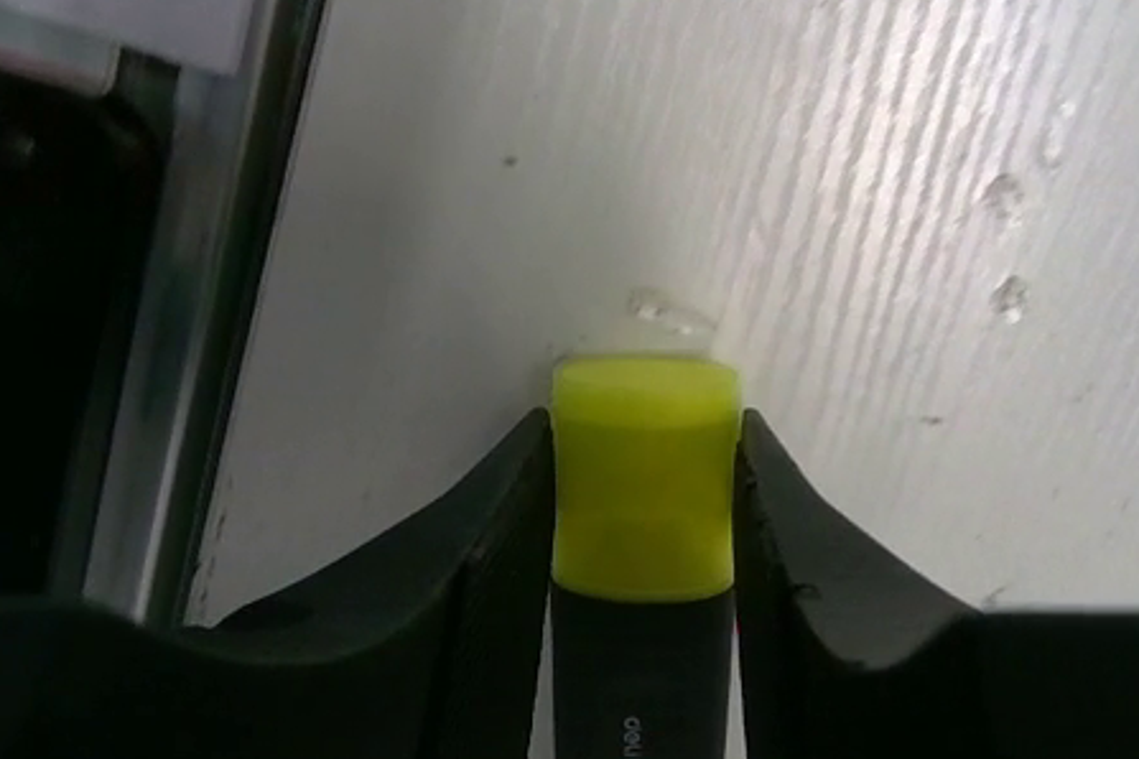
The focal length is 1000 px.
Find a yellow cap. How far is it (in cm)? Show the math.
Location: (648, 424)
Endpoints: (645, 355), (645, 599)
Size in the image = 599 − 355 = 244 px
Real size ≈ 3.4 cm
Distance from the camera = focal length × real size / size in the image = 1000 × 3.4 / 244 = 13.9 cm
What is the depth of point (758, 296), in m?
0.15
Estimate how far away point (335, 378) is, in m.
0.15
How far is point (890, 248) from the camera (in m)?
0.15
